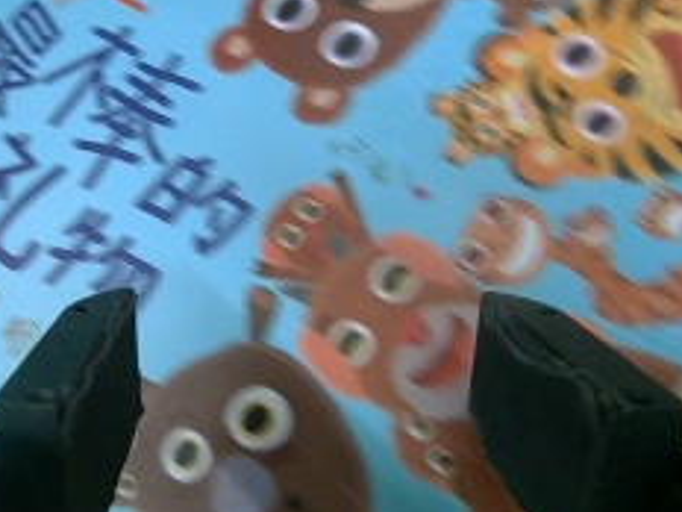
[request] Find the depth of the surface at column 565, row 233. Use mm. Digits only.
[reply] 111
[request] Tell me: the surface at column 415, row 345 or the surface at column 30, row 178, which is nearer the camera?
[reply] surface at column 415, row 345
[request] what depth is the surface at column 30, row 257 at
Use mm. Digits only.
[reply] 122
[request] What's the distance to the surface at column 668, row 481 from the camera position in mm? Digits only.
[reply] 67
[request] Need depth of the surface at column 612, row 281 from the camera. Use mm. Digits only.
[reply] 108
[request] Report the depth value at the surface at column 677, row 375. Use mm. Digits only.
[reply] 102
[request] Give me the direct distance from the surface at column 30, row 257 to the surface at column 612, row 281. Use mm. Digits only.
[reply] 106
